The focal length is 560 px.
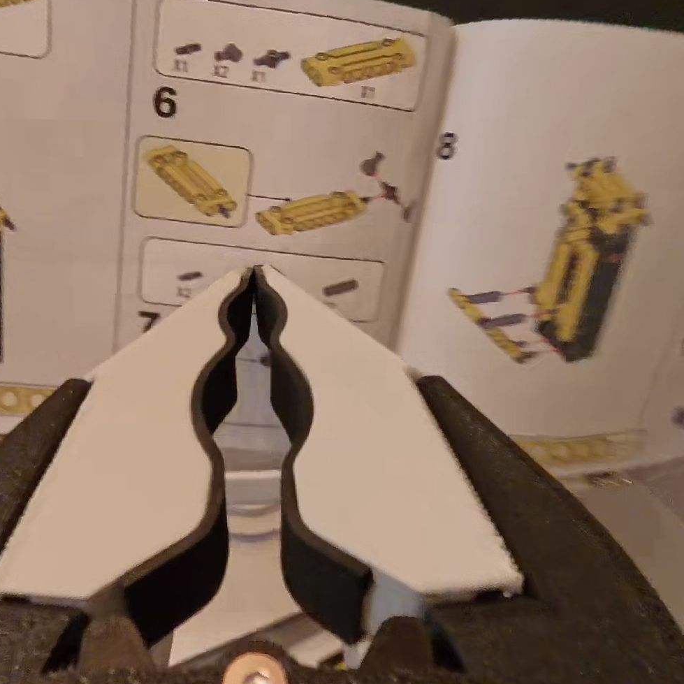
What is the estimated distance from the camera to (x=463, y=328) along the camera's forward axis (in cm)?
17.3

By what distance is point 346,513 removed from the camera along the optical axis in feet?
0.244

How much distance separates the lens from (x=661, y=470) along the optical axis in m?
0.432

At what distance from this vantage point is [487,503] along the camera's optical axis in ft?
0.257

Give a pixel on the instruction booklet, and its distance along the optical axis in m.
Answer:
(60, 180), 0.133 m

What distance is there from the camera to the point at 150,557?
0.213ft

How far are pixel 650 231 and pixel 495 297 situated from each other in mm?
49

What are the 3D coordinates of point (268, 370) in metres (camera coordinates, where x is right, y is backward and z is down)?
(-0.022, -0.157, 0.008)

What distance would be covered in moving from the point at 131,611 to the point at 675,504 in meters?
0.426

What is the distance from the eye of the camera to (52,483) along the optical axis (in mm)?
72

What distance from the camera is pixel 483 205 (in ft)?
0.533

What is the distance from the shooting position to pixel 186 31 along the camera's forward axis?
129mm

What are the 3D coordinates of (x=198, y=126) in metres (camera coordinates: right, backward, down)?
(-0.037, -0.136, -0.054)

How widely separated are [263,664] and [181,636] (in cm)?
23.9
